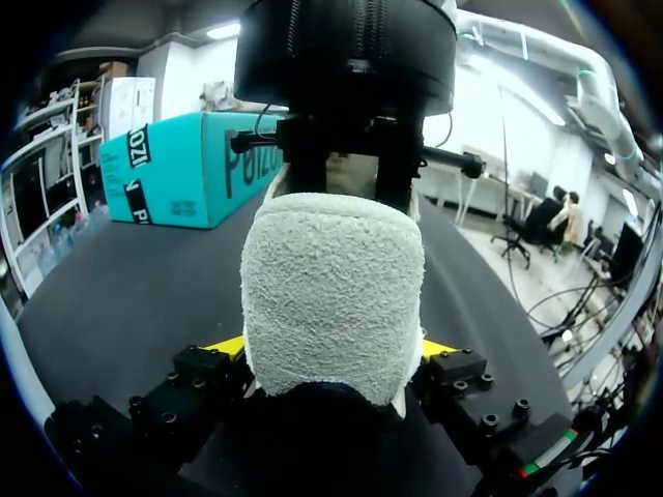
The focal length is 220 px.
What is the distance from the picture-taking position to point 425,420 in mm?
96

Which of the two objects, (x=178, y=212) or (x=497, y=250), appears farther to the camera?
(x=497, y=250)

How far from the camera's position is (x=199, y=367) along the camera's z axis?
0.204 ft

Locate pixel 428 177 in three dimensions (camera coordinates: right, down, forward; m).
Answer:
(1.466, -1.187, 2.988)

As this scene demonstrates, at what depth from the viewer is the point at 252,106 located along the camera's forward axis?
220.5 cm

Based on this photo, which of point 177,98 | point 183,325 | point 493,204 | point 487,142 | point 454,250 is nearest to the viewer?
point 183,325

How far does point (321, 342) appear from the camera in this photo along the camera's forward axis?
58 millimetres

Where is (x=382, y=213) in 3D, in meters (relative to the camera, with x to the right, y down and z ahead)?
(0.014, -0.011, 0.057)

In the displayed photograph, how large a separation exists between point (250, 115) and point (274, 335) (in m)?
0.364

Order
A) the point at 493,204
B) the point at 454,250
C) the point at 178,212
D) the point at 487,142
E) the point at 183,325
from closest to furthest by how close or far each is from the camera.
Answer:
the point at 183,325 < the point at 178,212 < the point at 454,250 < the point at 487,142 < the point at 493,204

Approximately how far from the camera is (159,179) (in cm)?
21.8

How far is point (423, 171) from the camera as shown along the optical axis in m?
2.944

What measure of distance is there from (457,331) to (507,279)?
219.5 cm

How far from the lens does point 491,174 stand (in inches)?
106.89

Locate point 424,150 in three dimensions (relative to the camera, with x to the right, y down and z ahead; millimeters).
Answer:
(50, -57, 102)

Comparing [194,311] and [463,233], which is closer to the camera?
[194,311]

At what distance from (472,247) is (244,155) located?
1.325ft

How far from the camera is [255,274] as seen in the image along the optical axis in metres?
0.061

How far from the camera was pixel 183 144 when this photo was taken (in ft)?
0.639

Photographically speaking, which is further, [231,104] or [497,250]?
[231,104]

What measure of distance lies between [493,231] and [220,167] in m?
3.601

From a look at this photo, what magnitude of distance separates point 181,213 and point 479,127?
148.43 inches

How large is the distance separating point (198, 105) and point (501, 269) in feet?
15.201
